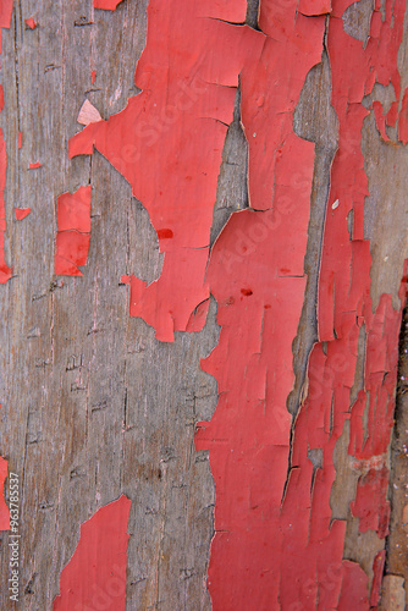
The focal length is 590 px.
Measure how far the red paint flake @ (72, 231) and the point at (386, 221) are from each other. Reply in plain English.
Around 12.2 centimeters, point to point.
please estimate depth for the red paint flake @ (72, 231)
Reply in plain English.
The red paint flake @ (72, 231) sits about 20.5 centimeters away.
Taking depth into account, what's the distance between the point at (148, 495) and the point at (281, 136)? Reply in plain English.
14.1 centimeters
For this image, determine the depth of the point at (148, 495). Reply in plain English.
Maybe 21.8 centimeters.
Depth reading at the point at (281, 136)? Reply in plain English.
About 21.2 centimeters.
